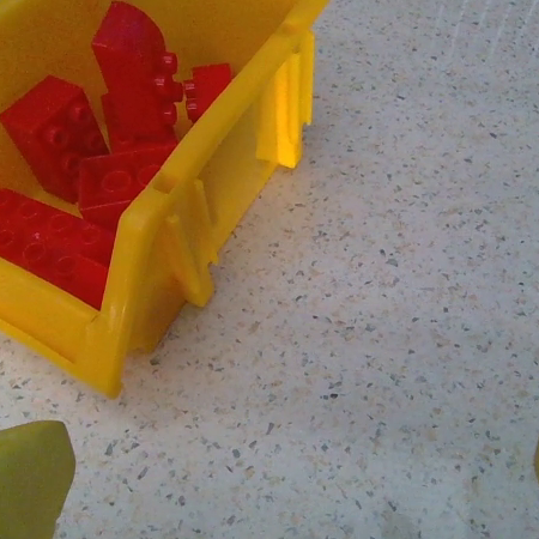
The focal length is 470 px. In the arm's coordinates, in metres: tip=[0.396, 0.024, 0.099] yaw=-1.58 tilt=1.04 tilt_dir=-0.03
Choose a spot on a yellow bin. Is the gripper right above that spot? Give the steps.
Yellow bin: pixel (139, 267)
Where the gripper would land: (297, 503)
Error right in the image ≈ -0.048 m
Error up in the image ≈ 0.057 m
Image right, in the arm's axes = (cos(yaw), sin(yaw)) = (cos(-1.58), sin(-1.58)) = (-0.009, -1.000)
Image up, in the arm's axes = (-sin(yaw), cos(yaw)) = (1.000, -0.009)
Move = error right × image right + error up × image up = -0.048 × (-0.009, -1.000) + 0.057 × (1.000, -0.009) = (0.057, 0.047) m
Goal = tip + move = (0.396, 0.024) + (0.057, 0.047) = (0.453, 0.071) m
Distance to move = √(0.057² + 0.047²) = 0.074 m
Lined up (within 0.02 m)? 0.074 ≥ 0.02, so no
